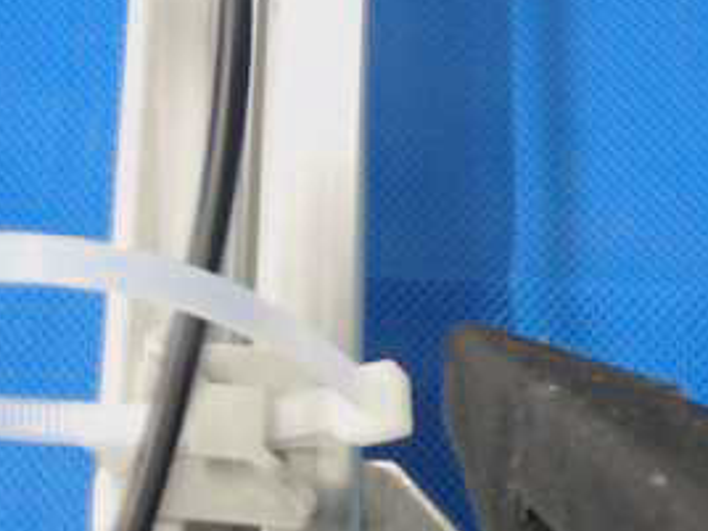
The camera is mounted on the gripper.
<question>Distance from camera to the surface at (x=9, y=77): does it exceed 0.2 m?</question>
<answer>Yep</answer>
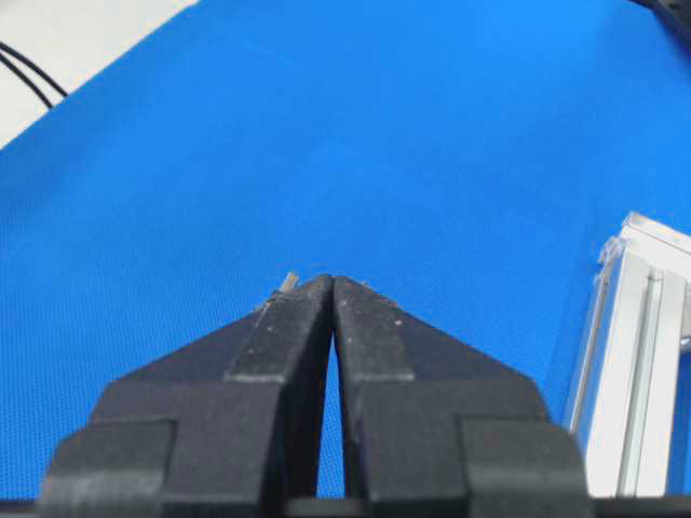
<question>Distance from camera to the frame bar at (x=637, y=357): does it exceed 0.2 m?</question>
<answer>Yep</answer>
